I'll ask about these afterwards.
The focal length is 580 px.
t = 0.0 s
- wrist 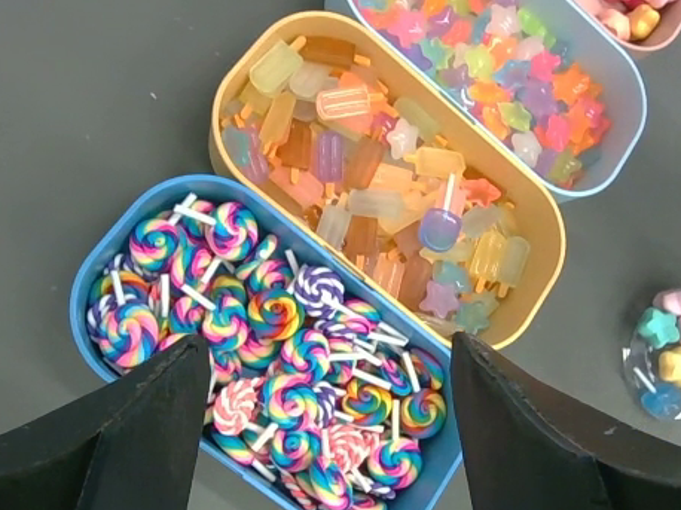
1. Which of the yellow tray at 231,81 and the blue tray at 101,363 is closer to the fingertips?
blue tray
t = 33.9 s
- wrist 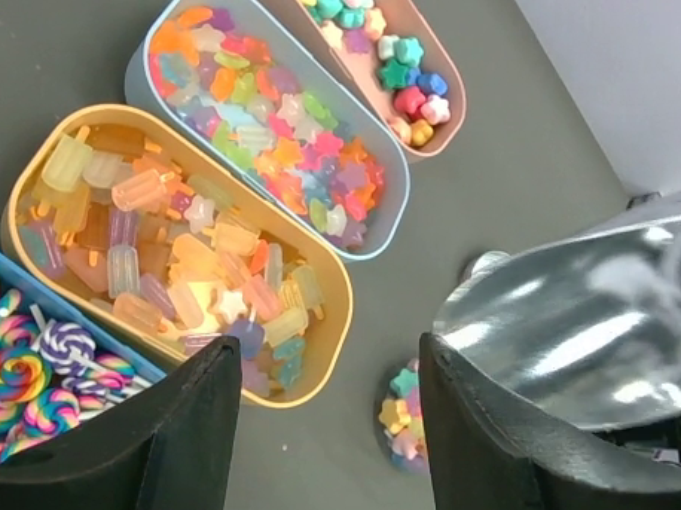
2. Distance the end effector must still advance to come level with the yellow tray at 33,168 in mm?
121
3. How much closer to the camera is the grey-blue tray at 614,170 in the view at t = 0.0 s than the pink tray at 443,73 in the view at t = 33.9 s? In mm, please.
138
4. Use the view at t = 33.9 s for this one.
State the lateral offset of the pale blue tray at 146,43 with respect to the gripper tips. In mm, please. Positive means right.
-96
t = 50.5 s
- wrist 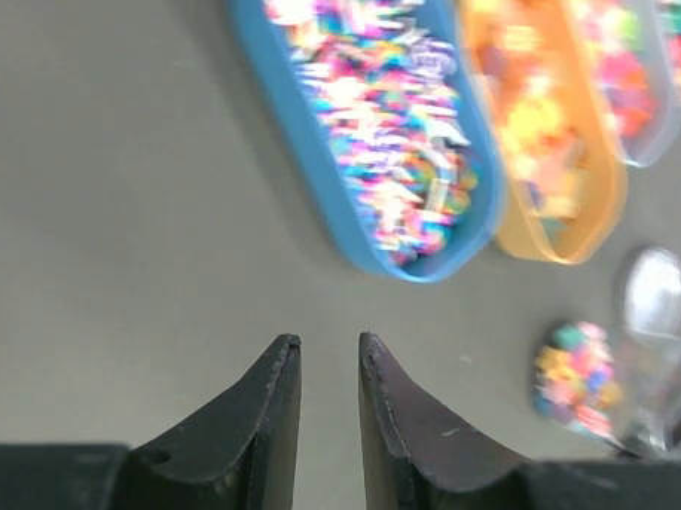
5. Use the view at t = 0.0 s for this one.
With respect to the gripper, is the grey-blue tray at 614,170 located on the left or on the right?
right
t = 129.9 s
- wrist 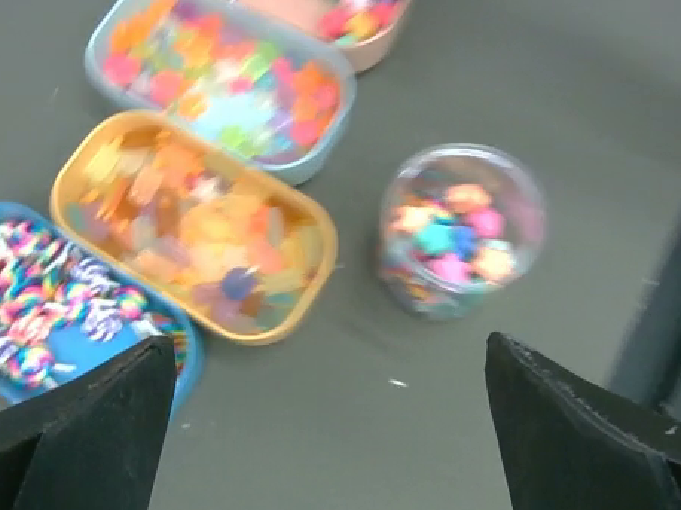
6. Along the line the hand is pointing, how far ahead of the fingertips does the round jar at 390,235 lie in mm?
168
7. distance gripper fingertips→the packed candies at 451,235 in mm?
227
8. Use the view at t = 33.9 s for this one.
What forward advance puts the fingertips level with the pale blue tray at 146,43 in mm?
203
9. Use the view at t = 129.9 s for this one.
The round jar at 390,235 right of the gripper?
yep
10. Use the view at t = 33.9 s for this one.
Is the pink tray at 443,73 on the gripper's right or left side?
right
